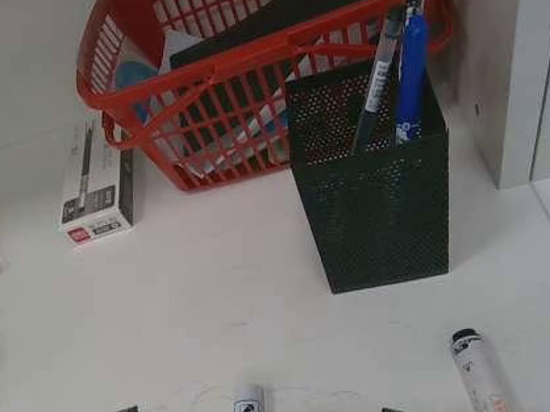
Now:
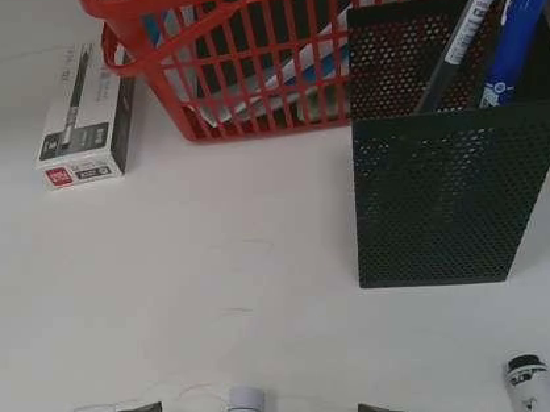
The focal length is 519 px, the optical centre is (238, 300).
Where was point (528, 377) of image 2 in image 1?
[466, 345]
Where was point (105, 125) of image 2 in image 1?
[112, 188]
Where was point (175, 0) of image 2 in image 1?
[155, 89]
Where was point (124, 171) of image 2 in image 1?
[132, 223]
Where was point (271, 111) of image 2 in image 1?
[246, 159]
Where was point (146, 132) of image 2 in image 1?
[147, 188]
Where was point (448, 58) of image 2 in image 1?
[367, 107]
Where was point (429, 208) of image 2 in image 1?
[368, 224]
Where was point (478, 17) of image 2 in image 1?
[382, 77]
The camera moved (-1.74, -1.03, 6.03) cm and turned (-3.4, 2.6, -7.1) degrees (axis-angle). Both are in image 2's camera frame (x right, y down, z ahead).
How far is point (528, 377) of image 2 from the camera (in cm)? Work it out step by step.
Match in image 1: (466, 345)
Lens distortion: small
With the camera's turn undone = (466, 345) rotated by (3.4, -2.6, 7.1) degrees = (432, 339)
Shift in x = 432 - 528 = -96 px
Pixels from centre = 432 - 238 = 194 px
Depth = (focal length * move right - pixels from centre * move ahead) / shift = (519 * (-1.74) - 194 * 6.03) / (-96) = (-903.06 - 1169.82) / (-96) = -2072.88 / (-96) = 21.6 cm
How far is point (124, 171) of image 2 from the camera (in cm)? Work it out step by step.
Match in image 1: (132, 223)
Lens distortion: small
With the camera's turn undone = (132, 223) rotated by (3.4, -2.6, 7.1) degrees = (118, 176)
Shift in x = 118 - 124 = -6 px, too small to triangulate
Depth by eye ~ 35.8 cm
